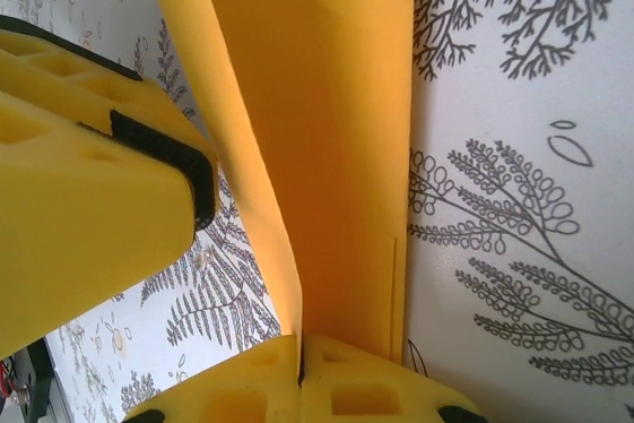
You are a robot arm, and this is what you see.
**Question:** Sideways move to line up with the paper at 326,87, please. (Unit: inches)
**Answer:** right 0.2 in

**Question:** Up or down, and how much, to bring the fingers in line with the paper at 326,87 in the wrist camera picture?
(A) up 2.1 in
(B) down 2.1 in
**Answer:** (A) up 2.1 in

**Question:** Robot, how far forward along the gripper's pointing direction is the paper at 326,87 from your fingertips, in inches?
**Answer:** 0.6 in

